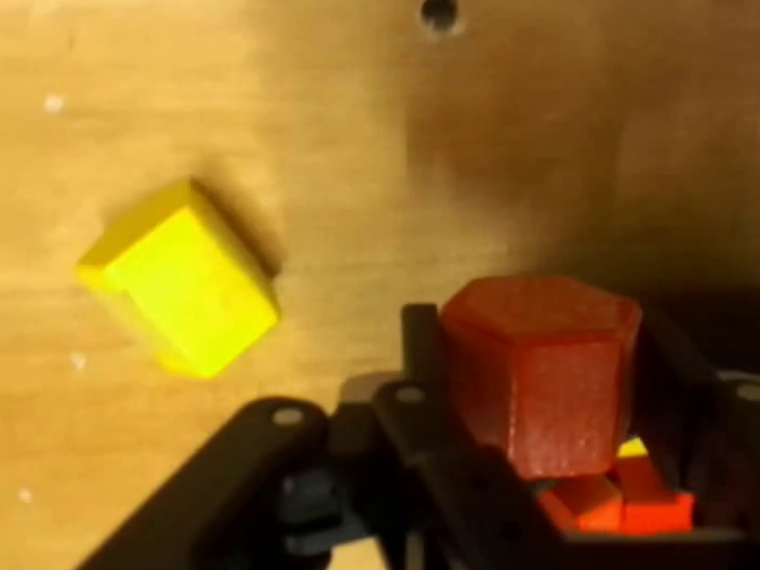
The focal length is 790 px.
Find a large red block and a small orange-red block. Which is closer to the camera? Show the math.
Large red block: at (540, 328), depth ≈ 15.1 cm
Small orange-red block: at (583, 504), depth ≈ 22.8 cm
Compare the depths: 15.1 < 22.8
Answer: large red block
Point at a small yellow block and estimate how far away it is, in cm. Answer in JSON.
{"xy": [169, 268], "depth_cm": 19.4}
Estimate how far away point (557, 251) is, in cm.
22.7
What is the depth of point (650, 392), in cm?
15.3
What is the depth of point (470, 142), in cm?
20.9
